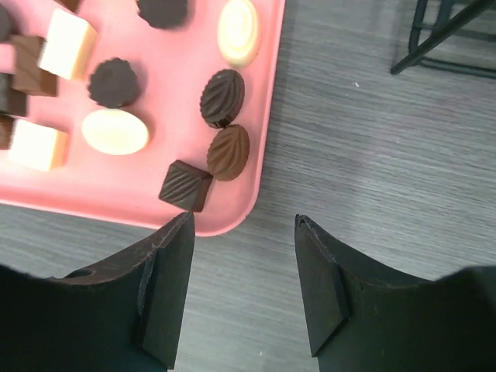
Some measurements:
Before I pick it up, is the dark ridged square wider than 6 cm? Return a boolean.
False
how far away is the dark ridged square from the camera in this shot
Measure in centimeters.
18.2
